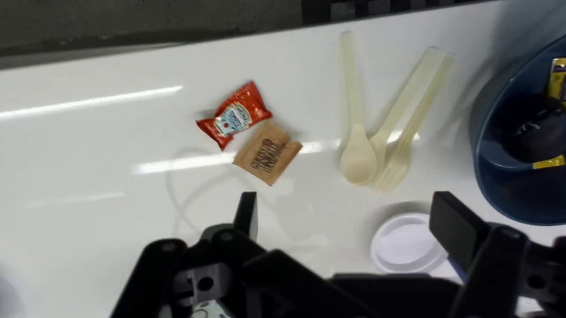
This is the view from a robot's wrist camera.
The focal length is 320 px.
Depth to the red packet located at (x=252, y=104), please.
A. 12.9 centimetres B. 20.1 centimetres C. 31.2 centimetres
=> C
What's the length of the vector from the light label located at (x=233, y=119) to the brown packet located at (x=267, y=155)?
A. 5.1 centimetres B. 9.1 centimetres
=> A
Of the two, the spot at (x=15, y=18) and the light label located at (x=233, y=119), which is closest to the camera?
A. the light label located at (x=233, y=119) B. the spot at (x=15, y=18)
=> A
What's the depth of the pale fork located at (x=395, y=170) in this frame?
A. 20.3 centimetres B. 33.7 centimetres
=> B
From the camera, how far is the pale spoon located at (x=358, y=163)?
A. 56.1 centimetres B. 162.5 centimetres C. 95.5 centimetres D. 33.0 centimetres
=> D
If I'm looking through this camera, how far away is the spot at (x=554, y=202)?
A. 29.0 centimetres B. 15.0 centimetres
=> A
